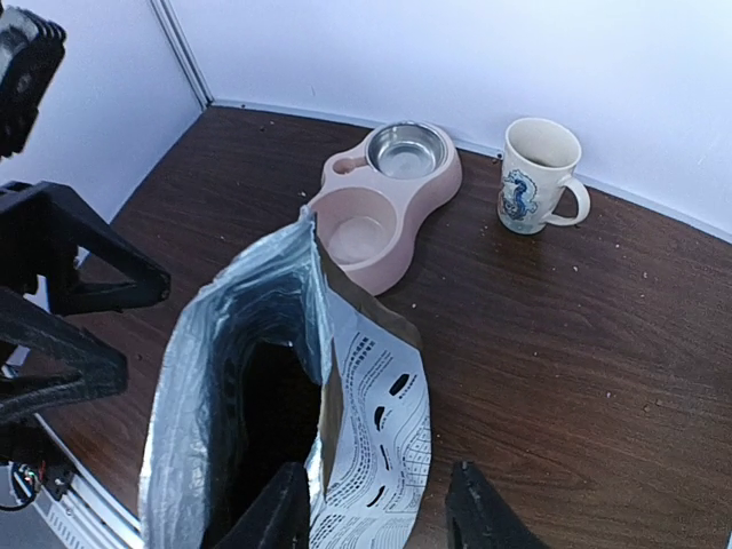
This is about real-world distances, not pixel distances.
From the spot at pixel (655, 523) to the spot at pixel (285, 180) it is 71.3 centimetres.
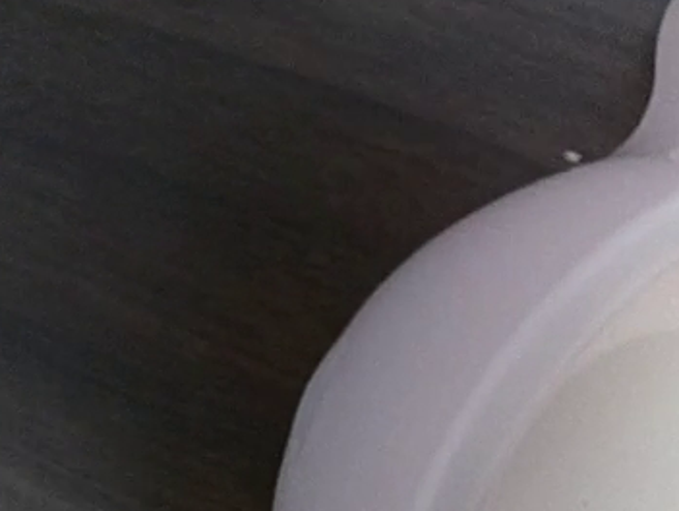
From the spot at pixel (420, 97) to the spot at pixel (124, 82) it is 6.1 centimetres.
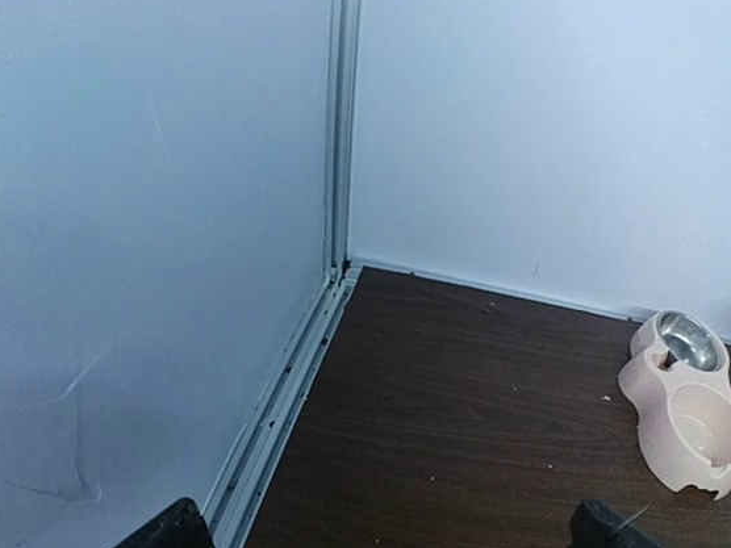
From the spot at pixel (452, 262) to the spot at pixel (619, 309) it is 28.9 centimetres.
